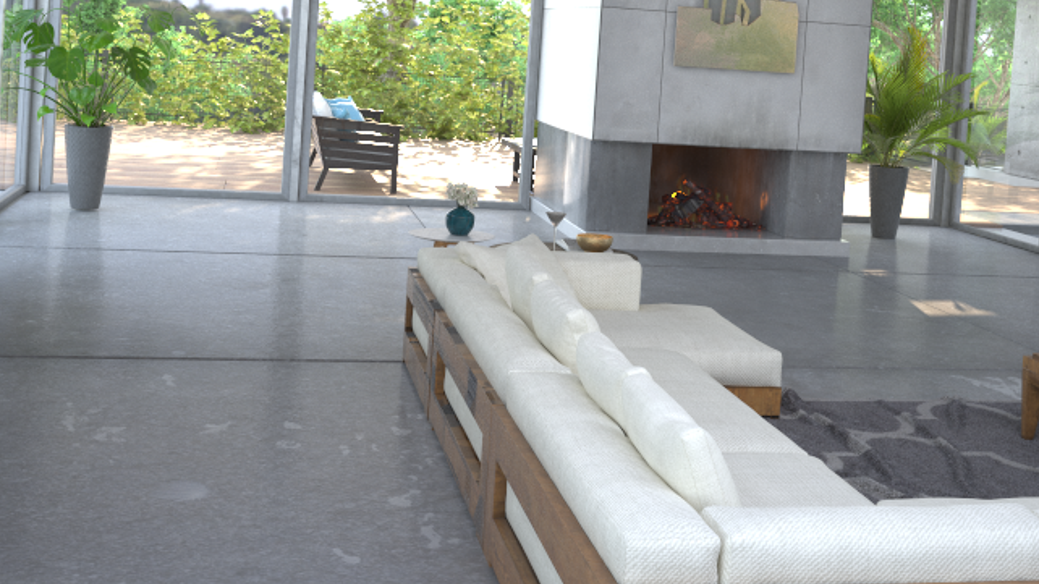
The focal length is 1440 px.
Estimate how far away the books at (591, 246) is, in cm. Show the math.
Edges: (554, 241), (612, 243)
True size ≈ 28.4 cm
Size in the image = √((612 − 554)² + (243 − 241)²) = 58 px
Distance = focal length × true size / size in the image = 1440 × 28.4 / 58 = 705.1 cm
